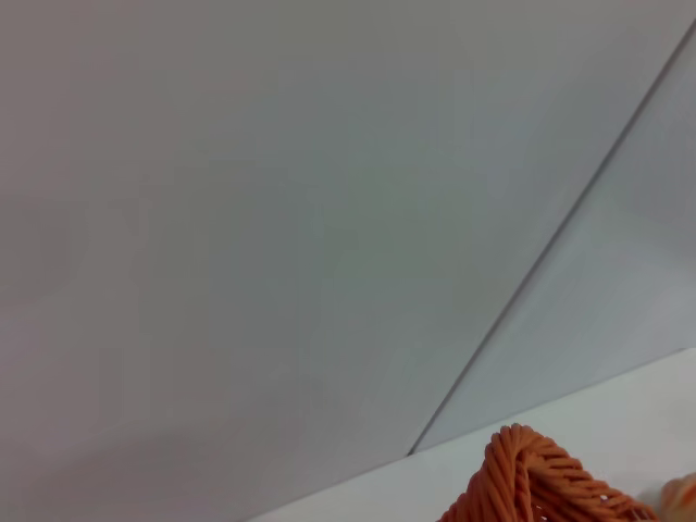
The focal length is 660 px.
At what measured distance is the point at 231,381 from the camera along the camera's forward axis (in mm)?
284

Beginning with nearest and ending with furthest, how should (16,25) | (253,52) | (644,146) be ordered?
(16,25) < (253,52) < (644,146)

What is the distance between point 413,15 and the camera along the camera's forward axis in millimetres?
201

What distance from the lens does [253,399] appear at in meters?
0.304

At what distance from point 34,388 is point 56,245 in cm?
6.3

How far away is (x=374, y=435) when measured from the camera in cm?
40.4

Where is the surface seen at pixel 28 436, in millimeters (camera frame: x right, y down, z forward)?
(-111, 62, 239)

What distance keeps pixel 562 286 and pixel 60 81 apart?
334 mm

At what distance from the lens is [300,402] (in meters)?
0.331

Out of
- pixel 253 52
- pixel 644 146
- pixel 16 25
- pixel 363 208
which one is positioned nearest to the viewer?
pixel 16 25

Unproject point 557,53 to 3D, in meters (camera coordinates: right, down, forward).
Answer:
(0.082, -0.080, 0.253)

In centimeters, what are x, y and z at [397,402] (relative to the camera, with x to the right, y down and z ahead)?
(3.4, 8.3, 39.4)

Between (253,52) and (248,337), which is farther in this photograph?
(248,337)

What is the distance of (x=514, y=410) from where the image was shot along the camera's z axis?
525mm

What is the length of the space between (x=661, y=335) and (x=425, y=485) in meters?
0.304

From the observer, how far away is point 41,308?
0.203 metres

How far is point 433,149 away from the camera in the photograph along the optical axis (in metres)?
0.253

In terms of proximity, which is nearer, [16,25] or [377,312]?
[16,25]

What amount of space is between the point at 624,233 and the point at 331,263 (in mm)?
228

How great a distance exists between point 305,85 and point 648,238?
32.3 cm

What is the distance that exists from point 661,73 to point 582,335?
0.239m

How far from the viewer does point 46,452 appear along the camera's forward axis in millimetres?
250
